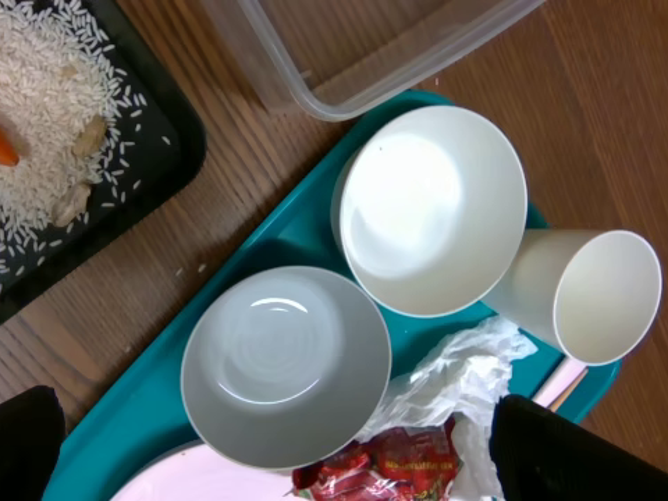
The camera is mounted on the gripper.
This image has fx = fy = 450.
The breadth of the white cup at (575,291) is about 84 millimeters.
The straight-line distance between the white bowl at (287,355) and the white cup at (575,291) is 191 millimeters.
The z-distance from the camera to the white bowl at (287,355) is 294 millimeters.
